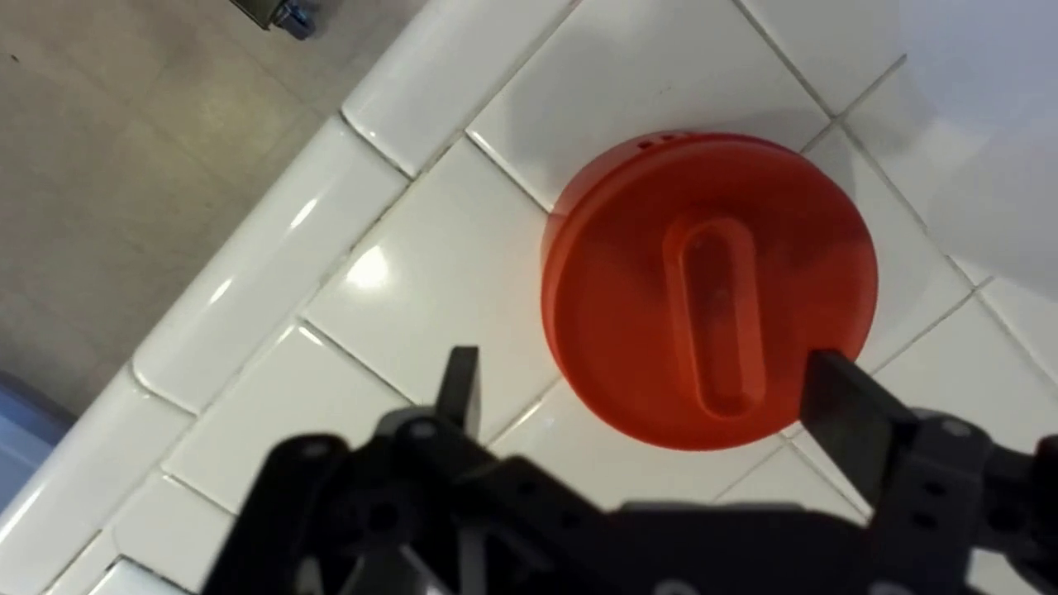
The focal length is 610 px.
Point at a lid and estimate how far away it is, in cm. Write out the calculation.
Position in the image: (711, 269)
Opposite edges: (543, 291), (876, 291)
Apparent size = 876 - 543 = 333 px
Actual size ~ 11.8 cm
Distance = focal length * actual size / apparent size = 610 * 11.8 / 333 = 21.6 cm
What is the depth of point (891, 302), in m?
0.284
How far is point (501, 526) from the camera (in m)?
0.086
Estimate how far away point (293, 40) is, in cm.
112.7
